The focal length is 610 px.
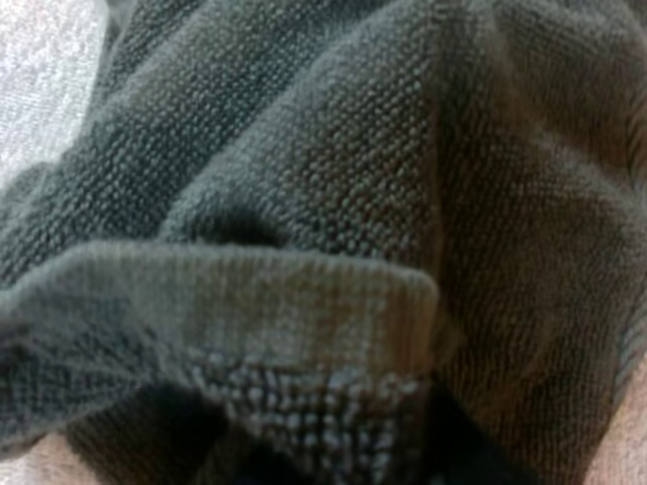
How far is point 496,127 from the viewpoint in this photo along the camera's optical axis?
134 mm

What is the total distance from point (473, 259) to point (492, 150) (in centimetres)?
2.4

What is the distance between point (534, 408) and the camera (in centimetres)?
14.7

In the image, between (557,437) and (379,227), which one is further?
(557,437)

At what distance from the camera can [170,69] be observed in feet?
0.399

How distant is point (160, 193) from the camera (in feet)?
0.373

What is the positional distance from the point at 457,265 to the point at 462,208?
1.3 centimetres

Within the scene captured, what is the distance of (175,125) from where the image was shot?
4.59 inches

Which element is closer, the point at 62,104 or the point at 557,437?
the point at 557,437

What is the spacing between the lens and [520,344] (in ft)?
0.464

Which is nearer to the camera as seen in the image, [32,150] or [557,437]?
[557,437]

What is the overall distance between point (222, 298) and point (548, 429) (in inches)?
3.76

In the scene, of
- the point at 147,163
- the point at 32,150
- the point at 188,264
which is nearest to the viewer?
the point at 188,264

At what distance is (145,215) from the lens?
0.112 metres

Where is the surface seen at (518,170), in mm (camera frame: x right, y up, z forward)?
(42, 18, 138)

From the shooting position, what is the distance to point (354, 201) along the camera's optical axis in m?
0.101

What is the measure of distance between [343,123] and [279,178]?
0.015 metres

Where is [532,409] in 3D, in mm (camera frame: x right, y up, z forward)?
(48, -37, 146)

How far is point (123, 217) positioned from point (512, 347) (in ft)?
0.290

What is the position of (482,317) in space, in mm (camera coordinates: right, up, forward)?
(34, -15, 138)

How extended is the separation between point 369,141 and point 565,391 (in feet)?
0.280

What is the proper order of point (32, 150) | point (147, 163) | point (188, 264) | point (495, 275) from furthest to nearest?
point (32, 150) → point (495, 275) → point (147, 163) → point (188, 264)

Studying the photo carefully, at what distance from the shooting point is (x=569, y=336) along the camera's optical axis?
0.150 m
